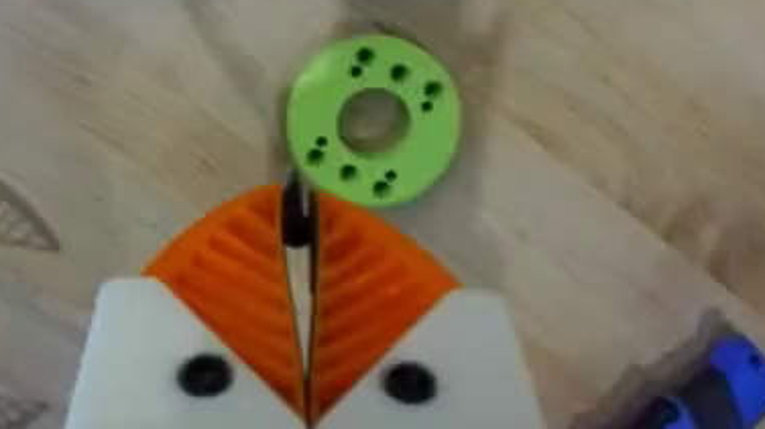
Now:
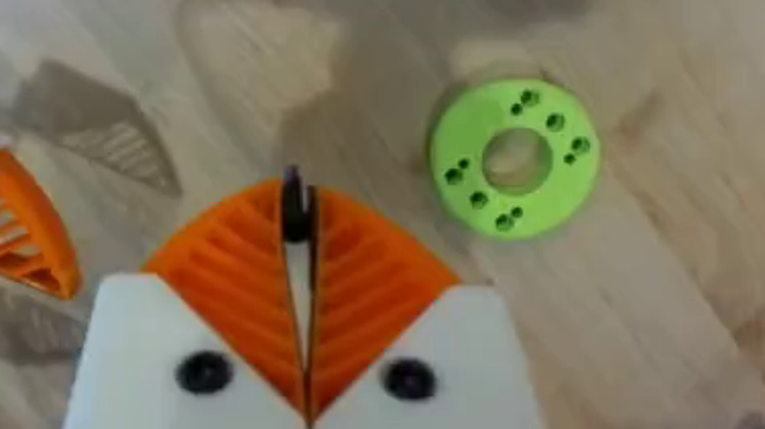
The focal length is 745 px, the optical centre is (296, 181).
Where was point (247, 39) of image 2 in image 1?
[70, 75]
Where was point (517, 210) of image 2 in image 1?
[391, 173]
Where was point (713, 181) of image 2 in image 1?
[591, 86]
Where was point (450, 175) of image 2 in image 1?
[313, 157]
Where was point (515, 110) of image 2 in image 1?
[356, 73]
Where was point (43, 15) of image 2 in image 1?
out of view
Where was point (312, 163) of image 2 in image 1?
[177, 181]
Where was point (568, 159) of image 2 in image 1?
[426, 107]
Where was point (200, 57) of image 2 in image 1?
[30, 107]
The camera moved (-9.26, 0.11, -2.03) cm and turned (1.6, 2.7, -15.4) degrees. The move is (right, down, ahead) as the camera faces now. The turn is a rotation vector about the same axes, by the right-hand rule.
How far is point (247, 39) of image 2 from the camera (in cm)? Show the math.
Match in image 1: (70, 75)
Lens distortion: small
Corrected for the turn = (70, 75) rotated by (-1.6, -2.7, 15.4) degrees = (67, 33)
Shift in x = 67 - 247 = -180 px
Pixels from centre = 67 - 296 = -229 px
Depth = (focal length * move right - pixels from centre * move ahead) / shift = (745 * (-9.26) - (-229) * (-2.03)) / (-180) = (-6898.7 - 464.87) / (-180) = -7363.57 / (-180) = 40.9 cm
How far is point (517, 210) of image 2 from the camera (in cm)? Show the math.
Match in image 1: (391, 173)
Lens distortion: small
Corrected for the turn = (391, 173) rotated by (-1.6, -2.7, 15.4) degrees = (352, 214)
Shift in x = 352 - 517 = -165 px
Pixels from centre = 352 - 296 = 56 px
Depth = (focal length * move right - pixels from centre * move ahead) / shift = (745 * (-9.26) - 56 * (-2.03)) / (-165) = (-6898.7 - (-113.68)) / (-165) = -6785.02 / (-165) = 41.1 cm
